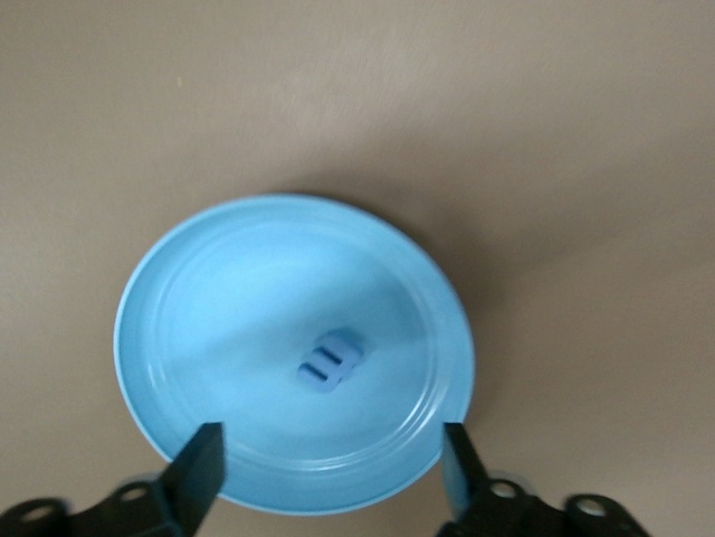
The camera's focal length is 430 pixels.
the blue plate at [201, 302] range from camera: 245 mm
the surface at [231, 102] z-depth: 215 mm
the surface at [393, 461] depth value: 261 mm
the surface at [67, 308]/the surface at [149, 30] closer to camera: the surface at [149, 30]
